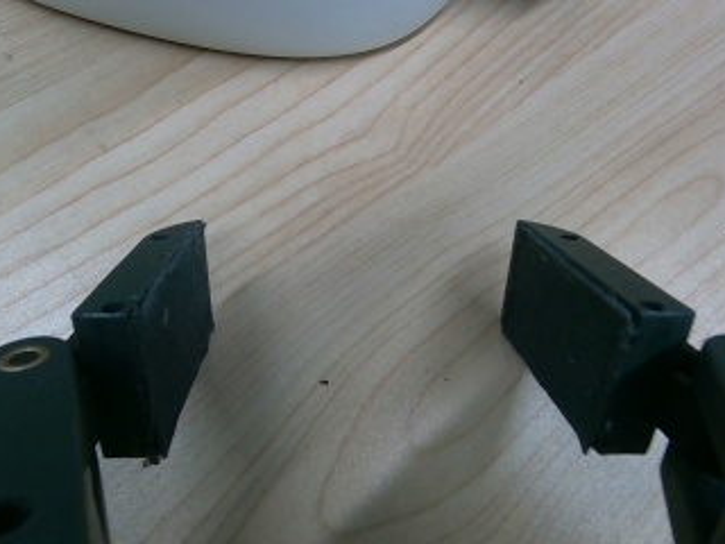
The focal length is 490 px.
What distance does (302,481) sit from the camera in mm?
92

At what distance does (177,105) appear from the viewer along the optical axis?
0.129 m

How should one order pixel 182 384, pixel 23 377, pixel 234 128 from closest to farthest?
pixel 23 377
pixel 182 384
pixel 234 128

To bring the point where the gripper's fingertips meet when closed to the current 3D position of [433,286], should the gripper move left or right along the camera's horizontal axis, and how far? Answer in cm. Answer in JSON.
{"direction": "right", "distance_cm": 1.9}

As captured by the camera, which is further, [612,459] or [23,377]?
[612,459]

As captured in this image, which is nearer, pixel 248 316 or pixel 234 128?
pixel 248 316

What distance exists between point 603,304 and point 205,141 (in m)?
0.099

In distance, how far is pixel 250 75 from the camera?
0.135 m

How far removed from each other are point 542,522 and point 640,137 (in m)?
0.101

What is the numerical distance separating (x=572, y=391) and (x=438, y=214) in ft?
0.184

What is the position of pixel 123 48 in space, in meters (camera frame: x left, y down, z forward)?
(0.069, -0.064, 0.136)

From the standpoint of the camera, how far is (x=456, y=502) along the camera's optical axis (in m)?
0.093

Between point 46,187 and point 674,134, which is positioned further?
point 674,134

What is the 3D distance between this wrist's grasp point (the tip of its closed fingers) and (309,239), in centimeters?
1.2

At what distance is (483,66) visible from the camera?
143 millimetres

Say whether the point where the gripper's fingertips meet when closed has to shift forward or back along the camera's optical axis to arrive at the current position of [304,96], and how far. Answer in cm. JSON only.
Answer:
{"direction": "forward", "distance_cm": 2.6}

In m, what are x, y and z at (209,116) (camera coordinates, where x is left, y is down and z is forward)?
(0.041, -0.041, 0.128)

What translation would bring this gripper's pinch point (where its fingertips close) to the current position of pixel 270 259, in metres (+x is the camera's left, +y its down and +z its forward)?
(0.018, 0.002, 0.004)

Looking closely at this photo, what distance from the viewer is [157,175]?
11.9 cm

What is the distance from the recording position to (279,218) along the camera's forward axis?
116 millimetres

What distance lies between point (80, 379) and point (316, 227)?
0.065 metres

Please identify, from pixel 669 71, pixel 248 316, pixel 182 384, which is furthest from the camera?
pixel 669 71

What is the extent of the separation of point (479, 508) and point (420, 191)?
71mm

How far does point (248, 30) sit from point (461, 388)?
0.106 m

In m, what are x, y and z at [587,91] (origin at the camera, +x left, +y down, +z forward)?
(-0.063, -0.050, 0.142)

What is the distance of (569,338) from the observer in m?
0.077

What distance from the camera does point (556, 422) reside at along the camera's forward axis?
0.101m
